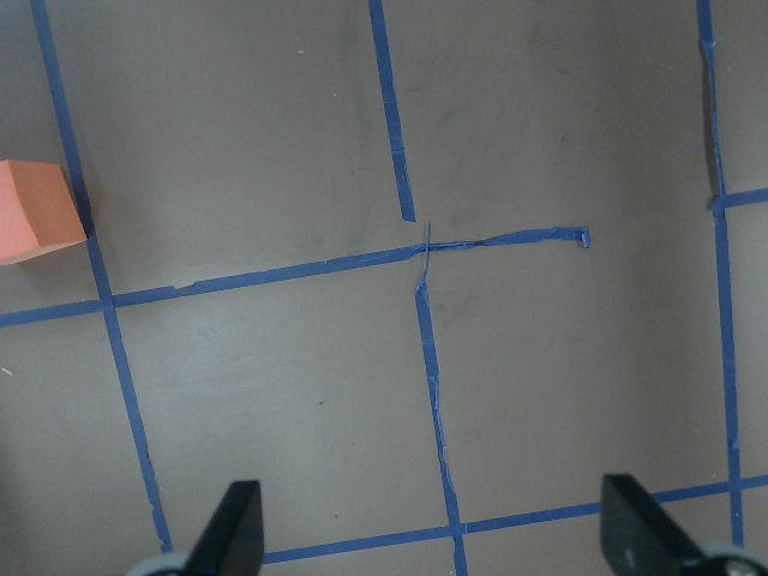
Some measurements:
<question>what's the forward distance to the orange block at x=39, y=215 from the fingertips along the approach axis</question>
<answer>It's 229mm.</answer>
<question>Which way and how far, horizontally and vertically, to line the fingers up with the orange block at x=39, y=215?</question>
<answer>253mm left and 85mm up to line up with the orange block at x=39, y=215.</answer>
